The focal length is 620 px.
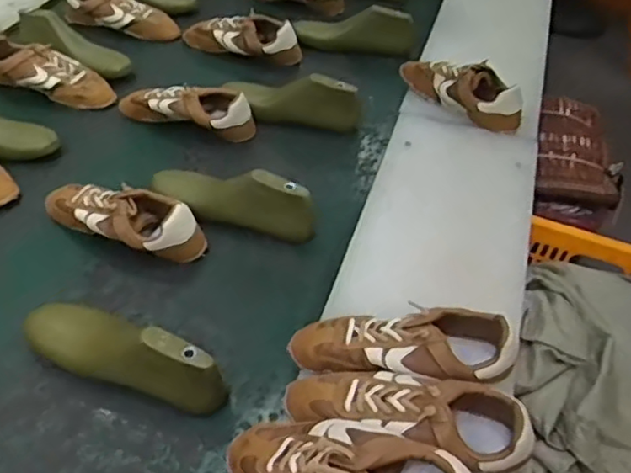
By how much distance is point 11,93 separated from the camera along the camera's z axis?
1135 millimetres

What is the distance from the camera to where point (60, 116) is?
43.81 inches

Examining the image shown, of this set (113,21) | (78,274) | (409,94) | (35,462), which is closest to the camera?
(35,462)

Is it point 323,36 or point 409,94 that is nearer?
point 409,94

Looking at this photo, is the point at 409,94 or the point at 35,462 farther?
the point at 409,94

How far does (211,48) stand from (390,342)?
2.872 ft

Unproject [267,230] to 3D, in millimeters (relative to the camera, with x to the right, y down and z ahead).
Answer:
(-71, -9, 915)

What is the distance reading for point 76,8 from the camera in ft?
4.300

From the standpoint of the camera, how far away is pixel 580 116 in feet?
4.920

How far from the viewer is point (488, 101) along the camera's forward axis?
3.538 ft

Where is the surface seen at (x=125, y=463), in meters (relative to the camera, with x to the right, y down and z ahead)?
(-0.209, 0.249, 0.679)

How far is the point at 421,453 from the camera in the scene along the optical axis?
52.7 cm

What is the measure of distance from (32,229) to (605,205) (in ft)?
3.534

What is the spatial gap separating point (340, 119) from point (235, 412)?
0.588m

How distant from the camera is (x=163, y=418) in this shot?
0.720 meters

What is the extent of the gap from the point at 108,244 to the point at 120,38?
0.635 m

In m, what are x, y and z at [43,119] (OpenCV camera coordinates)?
(-0.491, -0.211, 1.115)

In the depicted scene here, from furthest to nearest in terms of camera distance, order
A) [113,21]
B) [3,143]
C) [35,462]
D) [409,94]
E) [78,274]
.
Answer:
[113,21], [409,94], [3,143], [78,274], [35,462]

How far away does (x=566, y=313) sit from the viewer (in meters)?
0.899

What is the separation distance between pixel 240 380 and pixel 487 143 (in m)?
0.600

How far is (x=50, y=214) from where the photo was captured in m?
0.919

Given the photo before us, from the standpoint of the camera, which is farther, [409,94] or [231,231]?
[409,94]

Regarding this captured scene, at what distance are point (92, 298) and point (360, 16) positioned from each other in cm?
83.5
